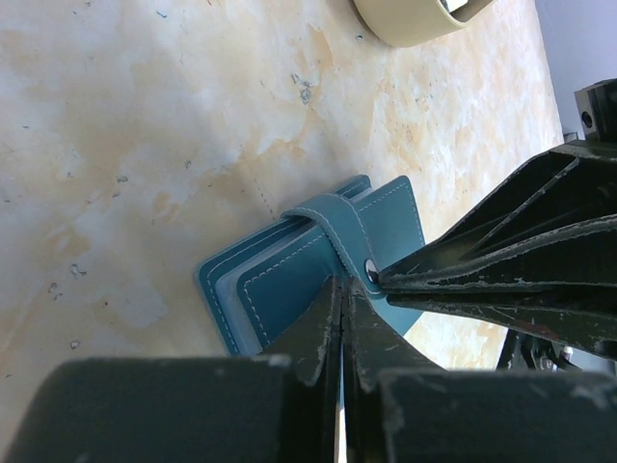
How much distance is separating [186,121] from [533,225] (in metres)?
0.12

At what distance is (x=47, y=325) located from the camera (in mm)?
109

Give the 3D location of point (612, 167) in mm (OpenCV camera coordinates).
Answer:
(84, -18, 108)

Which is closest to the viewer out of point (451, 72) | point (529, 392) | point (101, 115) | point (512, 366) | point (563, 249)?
point (529, 392)

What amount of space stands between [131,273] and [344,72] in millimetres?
137

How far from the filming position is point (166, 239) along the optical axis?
0.13 metres

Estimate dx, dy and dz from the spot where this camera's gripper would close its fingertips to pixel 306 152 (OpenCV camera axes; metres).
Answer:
(-0.013, -0.053, 0.031)

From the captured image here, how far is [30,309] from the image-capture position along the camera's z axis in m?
0.11

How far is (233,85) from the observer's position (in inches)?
6.09

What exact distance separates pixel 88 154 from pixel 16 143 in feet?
0.05

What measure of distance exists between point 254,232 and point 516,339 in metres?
0.30

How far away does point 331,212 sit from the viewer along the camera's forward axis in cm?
15.1

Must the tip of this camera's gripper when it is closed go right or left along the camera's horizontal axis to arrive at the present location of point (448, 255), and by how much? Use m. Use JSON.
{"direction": "right", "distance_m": 0.037}

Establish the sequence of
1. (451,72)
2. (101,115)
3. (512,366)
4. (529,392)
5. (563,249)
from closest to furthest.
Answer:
(529,392)
(563,249)
(101,115)
(451,72)
(512,366)

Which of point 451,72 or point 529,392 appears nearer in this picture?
point 529,392

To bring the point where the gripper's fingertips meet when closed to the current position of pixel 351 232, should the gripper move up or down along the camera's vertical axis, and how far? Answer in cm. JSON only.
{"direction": "up", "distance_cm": 1.9}

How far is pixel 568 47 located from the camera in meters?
0.55

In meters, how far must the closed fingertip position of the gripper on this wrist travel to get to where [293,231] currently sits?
0.03

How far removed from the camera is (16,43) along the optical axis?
0.354ft

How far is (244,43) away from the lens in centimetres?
15.9

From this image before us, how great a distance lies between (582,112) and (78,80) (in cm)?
15.7

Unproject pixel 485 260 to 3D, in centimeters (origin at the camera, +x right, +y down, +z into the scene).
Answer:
(5.2, 0.9, 11.9)

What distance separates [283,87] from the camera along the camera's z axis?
0.565ft

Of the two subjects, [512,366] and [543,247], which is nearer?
[543,247]

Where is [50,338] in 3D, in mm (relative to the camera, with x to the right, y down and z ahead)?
(-65, 27, 110)

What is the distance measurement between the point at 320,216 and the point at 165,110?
6.1 centimetres

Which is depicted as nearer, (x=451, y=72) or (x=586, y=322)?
(x=586, y=322)
